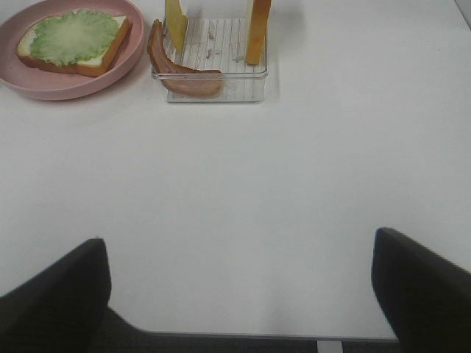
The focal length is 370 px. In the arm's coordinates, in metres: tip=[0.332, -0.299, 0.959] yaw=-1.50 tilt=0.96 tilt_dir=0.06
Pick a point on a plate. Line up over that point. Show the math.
Plate: pixel (37, 84)
Going straight down, the gripper lands at: (224, 350)
Error right in the picture ≈ -0.236 m
Error up in the picture ≈ 0.301 m
Picture right, in the arm's axes = (cos(yaw), sin(yaw)) = (cos(-1.50), sin(-1.50)) = (0.071, -0.997)
Picture up, in the arm's axes = (-sin(yaw), cos(yaw)) = (0.997, 0.071)
Move = error right × picture right + error up × picture up = -0.236 × (0.071, -0.997) + 0.301 × (0.997, 0.071) = (0.283, 0.257) m
Target = tip + move = (0.332, -0.299) + (0.283, 0.257) = (0.615, -0.042) m
Distance to move = √(0.283² + 0.257²) = 0.382 m
Lined up to begin with (within 0.02 m)? 0.382 ≥ 0.02, so no
